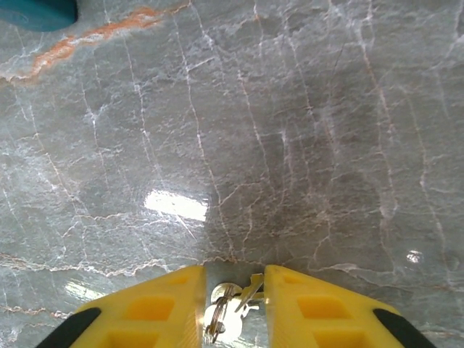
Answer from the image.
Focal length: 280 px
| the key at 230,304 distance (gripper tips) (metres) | 0.012 |
